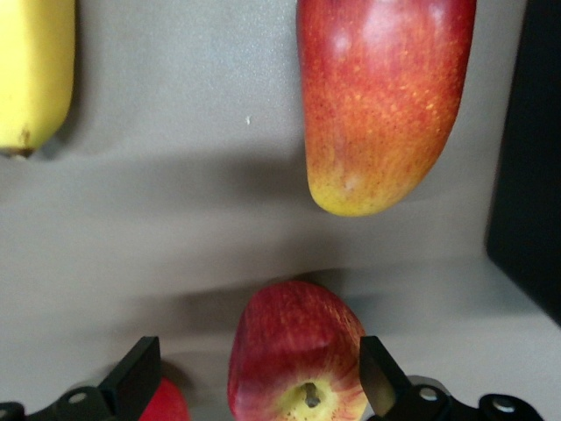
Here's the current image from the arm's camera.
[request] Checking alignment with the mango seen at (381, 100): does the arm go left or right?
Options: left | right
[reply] right
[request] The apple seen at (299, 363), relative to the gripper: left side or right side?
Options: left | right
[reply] right
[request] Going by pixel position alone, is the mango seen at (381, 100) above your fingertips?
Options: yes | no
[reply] yes
